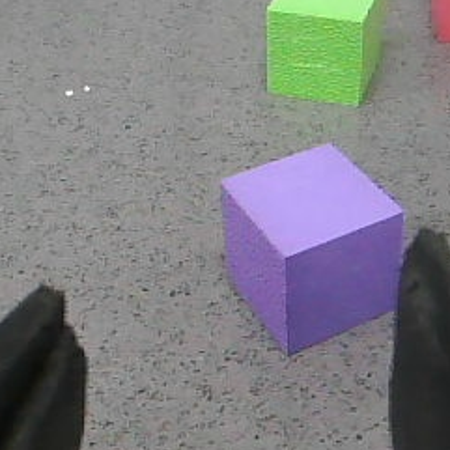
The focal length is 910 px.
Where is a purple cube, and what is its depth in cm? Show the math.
Position in the image: (312, 228)
Edge pixels: (280, 161), (351, 325)
Size in the image = sqrt((351 - 280)^2 + (325 - 161)^2) = 179 px
True size: about 8.1 cm
Depth = focal length * true size / size in the image = 910 * 8.1 / 179 = 41.2 cm
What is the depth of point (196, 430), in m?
0.38
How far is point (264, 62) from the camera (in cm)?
61.7
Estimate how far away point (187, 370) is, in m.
0.40
